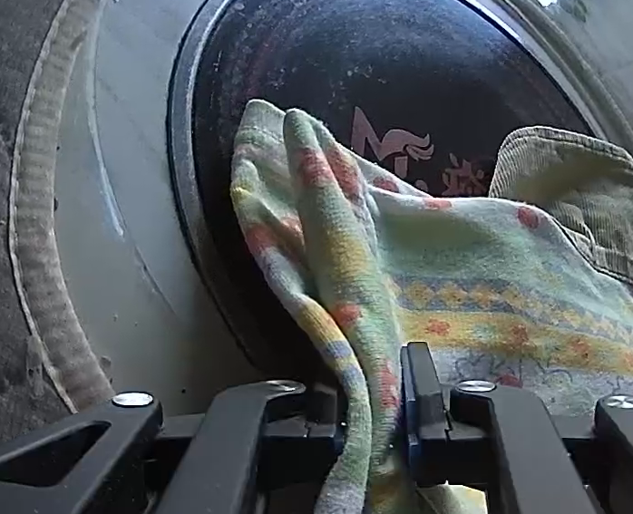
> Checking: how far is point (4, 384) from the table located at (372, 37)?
192 millimeters.
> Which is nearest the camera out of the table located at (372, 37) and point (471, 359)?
Point (471, 359).
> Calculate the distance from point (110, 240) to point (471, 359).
105 millimeters.
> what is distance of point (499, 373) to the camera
193 millimeters.
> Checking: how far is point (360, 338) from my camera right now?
159 millimeters.
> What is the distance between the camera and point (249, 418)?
101 millimeters.
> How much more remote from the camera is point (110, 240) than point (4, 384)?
30 millimeters.
